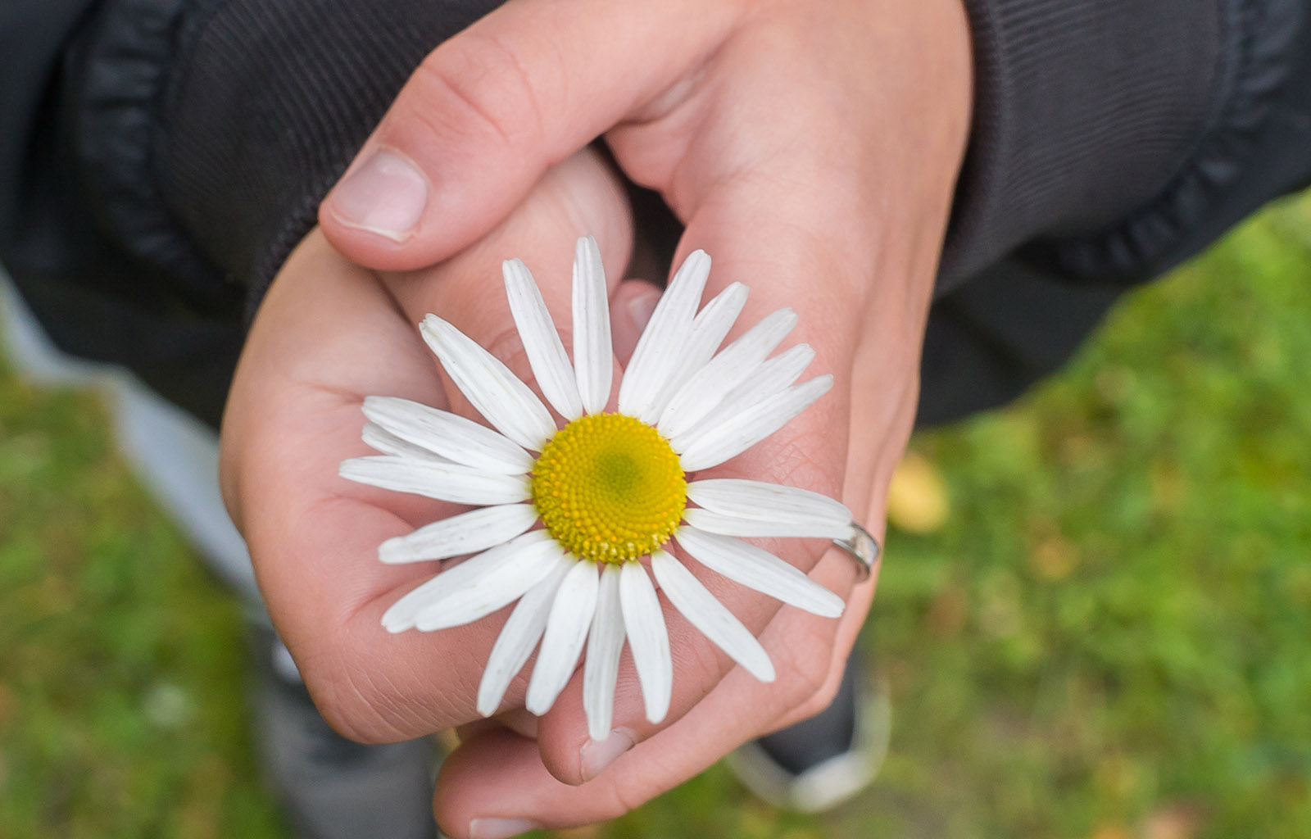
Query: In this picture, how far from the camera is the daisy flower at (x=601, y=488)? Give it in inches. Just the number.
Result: 8.0
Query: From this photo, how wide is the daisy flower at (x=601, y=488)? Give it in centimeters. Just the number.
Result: 6.3
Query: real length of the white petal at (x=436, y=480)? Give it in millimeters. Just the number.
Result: 24
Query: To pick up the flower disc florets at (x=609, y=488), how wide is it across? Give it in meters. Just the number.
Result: 0.020
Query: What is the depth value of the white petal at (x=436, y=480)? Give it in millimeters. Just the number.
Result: 202
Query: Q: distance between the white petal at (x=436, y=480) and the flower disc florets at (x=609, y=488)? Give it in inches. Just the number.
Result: 0.9
